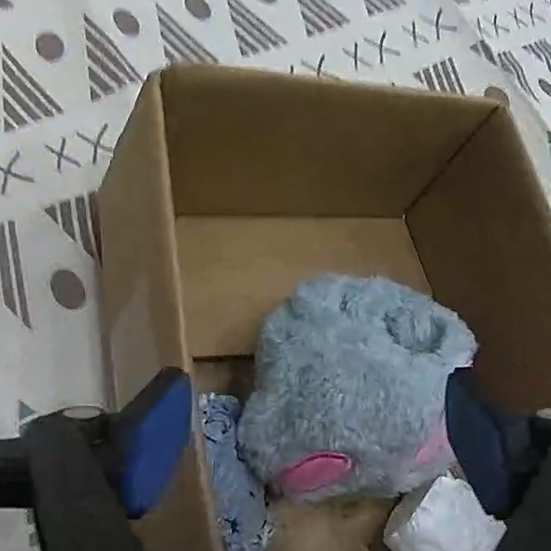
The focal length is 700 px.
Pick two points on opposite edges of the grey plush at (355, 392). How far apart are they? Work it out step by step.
Actual span ≈ 8.0 cm
Edges: (334, 496), (379, 278)
Apparent span = √((379 − 334)² + (496 − 278)²) = 223 px
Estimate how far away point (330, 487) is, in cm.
22.1
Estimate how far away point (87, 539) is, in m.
0.067
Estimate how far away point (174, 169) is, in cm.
27.6
